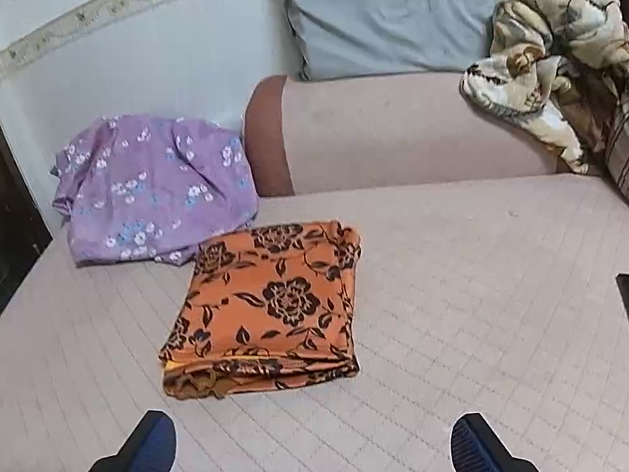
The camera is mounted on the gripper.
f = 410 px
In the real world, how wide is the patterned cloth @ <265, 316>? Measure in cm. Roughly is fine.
Approximately 23 cm.
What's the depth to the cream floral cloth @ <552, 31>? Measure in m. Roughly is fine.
The camera is 0.64 m from the cream floral cloth @ <552, 31>.
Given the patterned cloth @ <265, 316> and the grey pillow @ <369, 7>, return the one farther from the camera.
That would be the grey pillow.
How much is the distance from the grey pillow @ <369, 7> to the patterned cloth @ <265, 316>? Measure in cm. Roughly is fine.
Estimated: 74 cm.
